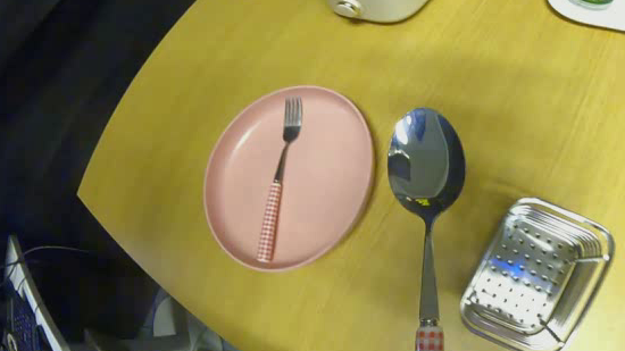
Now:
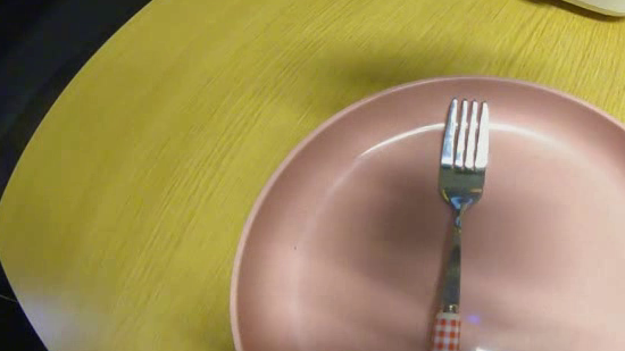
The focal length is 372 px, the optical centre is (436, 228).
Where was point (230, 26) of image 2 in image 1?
[209, 63]
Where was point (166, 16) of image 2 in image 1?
[175, 52]
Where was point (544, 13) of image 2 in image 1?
[360, 29]
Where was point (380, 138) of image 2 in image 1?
[259, 121]
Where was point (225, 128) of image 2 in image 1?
[209, 121]
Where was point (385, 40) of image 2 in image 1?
[275, 67]
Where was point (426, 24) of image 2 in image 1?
[294, 54]
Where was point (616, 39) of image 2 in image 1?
[397, 37]
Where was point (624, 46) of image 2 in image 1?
[400, 41]
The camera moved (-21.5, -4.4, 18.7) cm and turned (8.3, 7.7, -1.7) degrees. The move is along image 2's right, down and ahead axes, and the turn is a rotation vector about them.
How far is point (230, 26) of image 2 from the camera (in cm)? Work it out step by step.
Match in image 1: (209, 63)
Lens distortion: too large to triangulate
Depth by eye ≈ 21.9 cm
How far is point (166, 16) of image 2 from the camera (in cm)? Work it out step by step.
Match in image 1: (175, 52)
Lens distortion: too large to triangulate
Depth by eye ≈ 23.7 cm
